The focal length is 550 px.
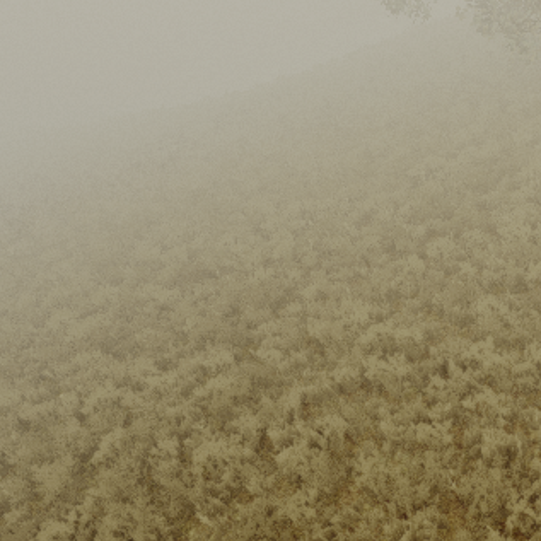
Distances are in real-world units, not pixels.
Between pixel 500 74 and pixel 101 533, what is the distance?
58.2ft

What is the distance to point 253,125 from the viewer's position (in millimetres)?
25910

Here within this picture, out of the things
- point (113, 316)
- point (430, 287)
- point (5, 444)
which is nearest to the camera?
point (430, 287)

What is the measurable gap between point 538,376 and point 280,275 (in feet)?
19.7

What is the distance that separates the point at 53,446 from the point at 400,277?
599cm

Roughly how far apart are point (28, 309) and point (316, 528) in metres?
10.6

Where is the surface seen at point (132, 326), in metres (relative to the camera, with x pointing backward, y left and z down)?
(-11.19, 2.57, 1.13)

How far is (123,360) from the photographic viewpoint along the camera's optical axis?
412 inches

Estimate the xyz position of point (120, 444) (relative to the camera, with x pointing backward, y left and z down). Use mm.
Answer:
(-7983, 2024, 2453)

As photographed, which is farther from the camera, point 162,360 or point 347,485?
point 162,360

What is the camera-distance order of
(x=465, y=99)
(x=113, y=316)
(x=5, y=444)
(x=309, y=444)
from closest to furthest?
1. (x=309, y=444)
2. (x=5, y=444)
3. (x=113, y=316)
4. (x=465, y=99)

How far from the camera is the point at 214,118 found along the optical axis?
3017cm

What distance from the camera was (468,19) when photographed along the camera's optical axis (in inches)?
1236

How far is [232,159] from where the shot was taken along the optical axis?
68.2ft

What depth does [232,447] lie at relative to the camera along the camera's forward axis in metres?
6.89

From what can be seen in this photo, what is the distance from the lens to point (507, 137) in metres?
13.3

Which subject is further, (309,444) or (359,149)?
(359,149)

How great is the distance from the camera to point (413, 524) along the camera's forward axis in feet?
16.7

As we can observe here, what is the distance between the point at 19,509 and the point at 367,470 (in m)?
5.04

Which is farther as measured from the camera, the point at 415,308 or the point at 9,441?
the point at 9,441
